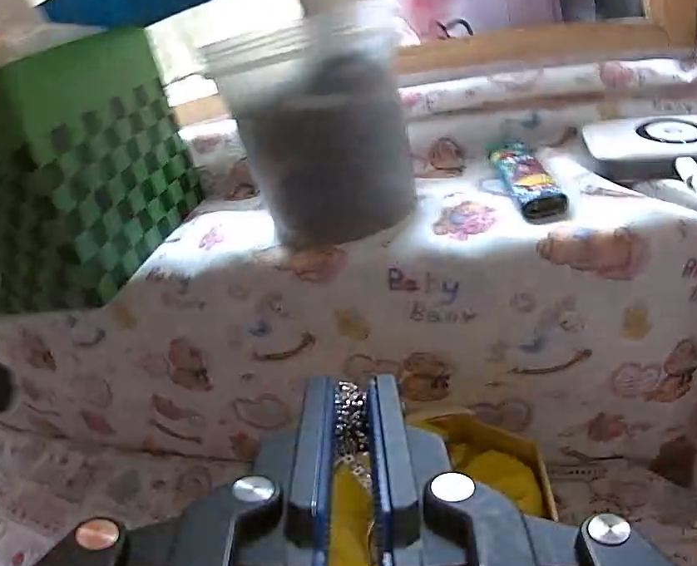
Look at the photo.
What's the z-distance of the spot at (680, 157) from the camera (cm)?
Approx. 19.5 centimeters
